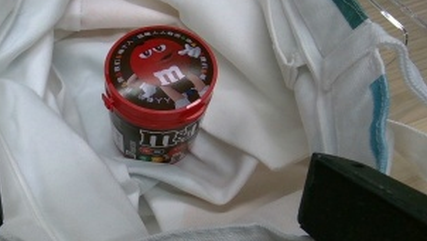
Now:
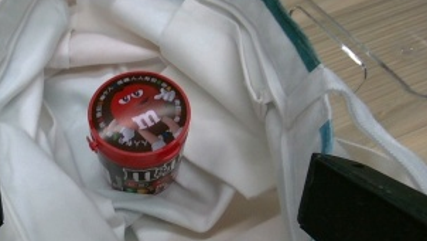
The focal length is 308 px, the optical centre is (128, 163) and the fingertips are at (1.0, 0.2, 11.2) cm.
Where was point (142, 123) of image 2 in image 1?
[165, 79]
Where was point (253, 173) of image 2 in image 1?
[278, 145]
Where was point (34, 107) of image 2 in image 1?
[43, 66]
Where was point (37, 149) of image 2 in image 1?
[46, 108]
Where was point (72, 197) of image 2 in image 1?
[84, 158]
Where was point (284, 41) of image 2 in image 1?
out of view
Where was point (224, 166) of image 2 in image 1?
[245, 136]
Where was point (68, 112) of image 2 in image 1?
[78, 78]
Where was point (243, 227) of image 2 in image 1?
[262, 202]
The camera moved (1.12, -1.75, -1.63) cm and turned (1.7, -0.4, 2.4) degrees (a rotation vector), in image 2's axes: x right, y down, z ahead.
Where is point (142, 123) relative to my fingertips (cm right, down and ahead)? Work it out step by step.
Match in image 1: (165, 79)
Lens distortion: small
Without the rotation = (165, 79) rotated by (-1.7, 0.4, -2.4) degrees = (164, 87)
Disparity in y = 87 - 123 = -36 px
Pixels from centre = 87 - 163 = -76 px
Depth = (focal length · move down - pixels from centre · move ahead) / disparity = (308 · (-1.75) - (-76) · (-1.63)) / (-36) = (-539 - 123.88) / (-36) = -662.88 / (-36) = 18.4 cm
Right of the camera = (x - centre x) · depth / focal length = (142 - 128) · 18.4 / 308 = 0.8 cm
Down from the camera = (y - centre y) · depth / focal length = (123 - 163) · 18.4 / 308 = -2.4 cm
Offset = (right, down, depth) - fingertips = (0.8, -2.4, 18.4) - (1.0, 0.2, 11.2) = (-0.2, -2.6, 7.2) cm
Between the fingers? no
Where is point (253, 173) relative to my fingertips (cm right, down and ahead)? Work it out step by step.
Match in image 1: (278, 145)
Lens distortion: small
Without the rotation = (278, 145) rotated by (-1.7, 0.4, -2.4) degrees = (280, 148)
Disparity in x = 280 - 253 = 27 px
Pixels from centre = 280 - 128 = 152 px
Depth = (focal length · move right - pixels from centre · move ahead) / disparity = (308 · 1.12 - 152 · (-1.63)) / 27 = (344.96 - (-247.76)) / 27 = 592.72 / 27 = 22.0 cm
Right of the camera = (x - centre x) · depth / focal length = (253 - 128) · 22.0 / 308 = 8.9 cm
Down from the camera = (y - centre y) · depth / focal length = (173 - 163) · 22.0 / 308 = 0.7 cm
Offset = (right, down, depth) - fingertips = (8.9, 0.7, 22.0) - (1.0, 0.2, 11.2) = (7.9, 0.5, 10.8) cm
Between the fingers? no
